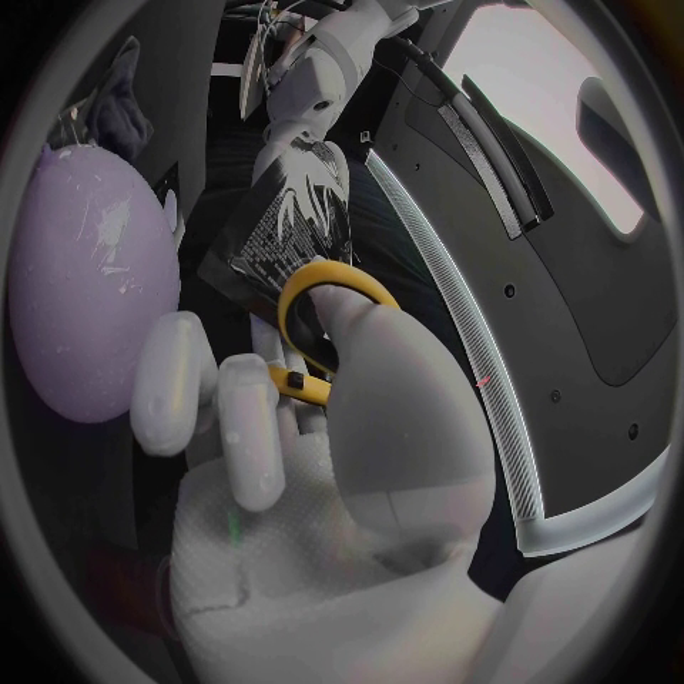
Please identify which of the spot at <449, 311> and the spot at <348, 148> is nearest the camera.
the spot at <449, 311>
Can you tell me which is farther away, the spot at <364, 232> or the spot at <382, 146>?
the spot at <382, 146>
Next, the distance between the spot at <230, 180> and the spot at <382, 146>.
2.02 metres
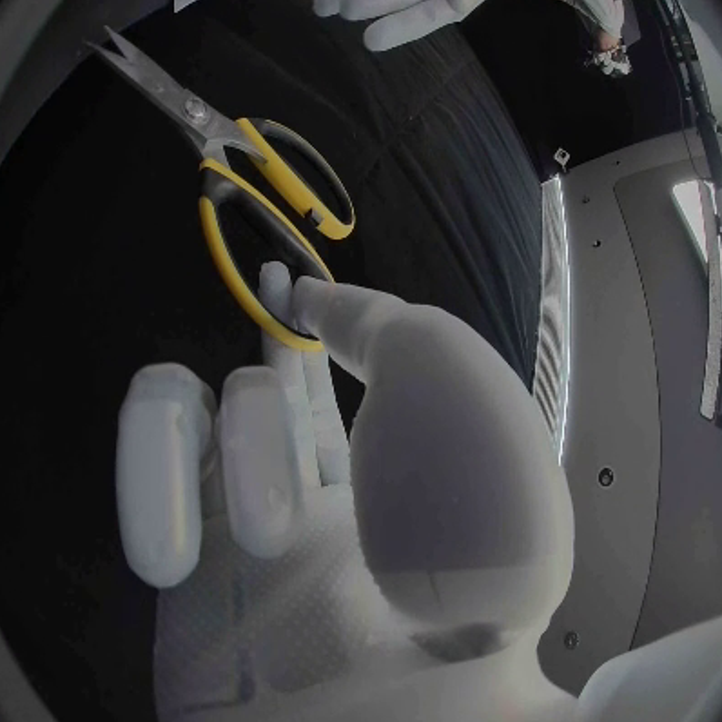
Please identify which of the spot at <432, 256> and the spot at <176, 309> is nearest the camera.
the spot at <176, 309>
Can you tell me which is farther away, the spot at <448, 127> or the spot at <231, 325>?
the spot at <448, 127>
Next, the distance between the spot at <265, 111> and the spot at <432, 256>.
0.61 metres
